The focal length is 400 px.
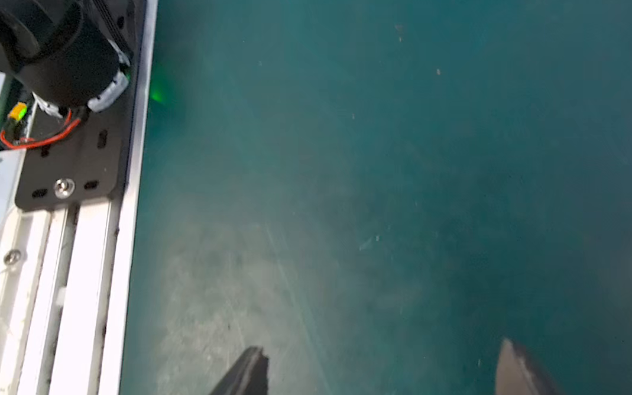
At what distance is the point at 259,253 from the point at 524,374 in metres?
0.236

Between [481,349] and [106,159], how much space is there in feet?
0.993

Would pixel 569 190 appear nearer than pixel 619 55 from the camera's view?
Yes

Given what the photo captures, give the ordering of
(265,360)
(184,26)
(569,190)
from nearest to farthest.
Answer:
1. (265,360)
2. (569,190)
3. (184,26)

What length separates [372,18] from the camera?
0.364 metres

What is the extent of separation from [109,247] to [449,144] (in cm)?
26.5

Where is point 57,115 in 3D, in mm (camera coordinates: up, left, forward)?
(65, 203, 348)

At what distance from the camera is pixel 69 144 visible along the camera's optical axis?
341 millimetres

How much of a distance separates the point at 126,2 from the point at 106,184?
0.579 feet

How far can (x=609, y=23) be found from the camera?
33.2cm

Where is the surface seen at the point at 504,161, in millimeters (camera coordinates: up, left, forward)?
(27, -152, 300)

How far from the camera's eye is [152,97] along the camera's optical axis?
0.361 metres

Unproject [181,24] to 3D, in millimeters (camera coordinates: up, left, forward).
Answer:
(156, 126, 387)

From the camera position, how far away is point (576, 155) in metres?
0.293

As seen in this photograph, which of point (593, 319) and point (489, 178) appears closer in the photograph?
point (593, 319)

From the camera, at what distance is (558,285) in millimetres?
264

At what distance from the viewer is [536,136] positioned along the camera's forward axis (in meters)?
0.303

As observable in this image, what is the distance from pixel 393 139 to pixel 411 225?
0.069 meters

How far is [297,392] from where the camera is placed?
26.8cm

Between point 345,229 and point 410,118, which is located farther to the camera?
point 410,118

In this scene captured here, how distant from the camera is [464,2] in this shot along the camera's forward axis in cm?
35.9

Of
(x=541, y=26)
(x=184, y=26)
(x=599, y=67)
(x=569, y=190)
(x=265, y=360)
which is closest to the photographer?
(x=265, y=360)

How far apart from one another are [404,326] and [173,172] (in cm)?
20.7
